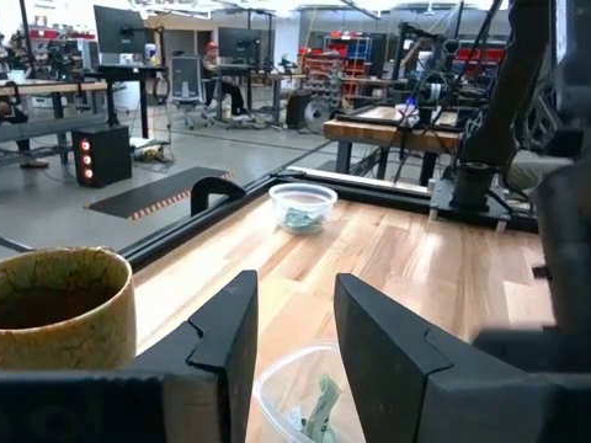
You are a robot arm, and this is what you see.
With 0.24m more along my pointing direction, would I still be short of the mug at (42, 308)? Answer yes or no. no
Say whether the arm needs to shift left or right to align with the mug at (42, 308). left
